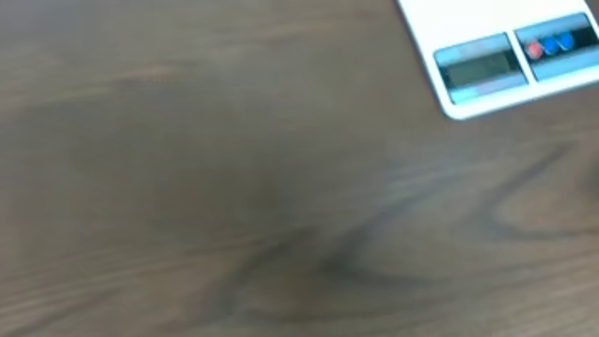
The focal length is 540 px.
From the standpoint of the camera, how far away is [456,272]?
1.230 ft

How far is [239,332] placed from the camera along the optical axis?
15.07 inches

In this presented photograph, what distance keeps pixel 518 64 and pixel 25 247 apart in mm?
408

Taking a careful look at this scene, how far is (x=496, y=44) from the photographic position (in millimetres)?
435

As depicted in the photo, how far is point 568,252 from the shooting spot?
367 millimetres

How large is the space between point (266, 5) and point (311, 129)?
5.59 inches

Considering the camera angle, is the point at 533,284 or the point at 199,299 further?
the point at 199,299

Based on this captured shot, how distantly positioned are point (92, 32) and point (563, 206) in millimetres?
438

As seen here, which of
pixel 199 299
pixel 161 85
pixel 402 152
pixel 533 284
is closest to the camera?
pixel 533 284

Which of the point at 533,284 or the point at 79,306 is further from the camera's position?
the point at 79,306

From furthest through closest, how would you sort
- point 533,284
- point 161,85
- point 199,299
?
point 161,85 → point 199,299 → point 533,284

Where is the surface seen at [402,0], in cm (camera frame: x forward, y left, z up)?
(46.6, -9.0, 14.5)

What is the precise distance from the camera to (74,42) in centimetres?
52.9

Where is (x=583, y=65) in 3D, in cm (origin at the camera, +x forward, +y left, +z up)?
(41.8, -23.3, 8.5)

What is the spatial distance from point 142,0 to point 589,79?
0.41 metres

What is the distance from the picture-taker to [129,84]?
49.8 centimetres

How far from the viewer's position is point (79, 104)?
49.6cm

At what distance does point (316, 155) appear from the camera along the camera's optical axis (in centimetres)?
43.7

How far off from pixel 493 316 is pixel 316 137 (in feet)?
0.64

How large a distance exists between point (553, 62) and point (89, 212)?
0.39 metres

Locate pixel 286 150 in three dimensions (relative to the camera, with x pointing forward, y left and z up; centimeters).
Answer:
(44.3, 0.9, 1.4)

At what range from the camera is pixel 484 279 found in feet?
1.21

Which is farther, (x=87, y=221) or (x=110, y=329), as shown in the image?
(x=87, y=221)
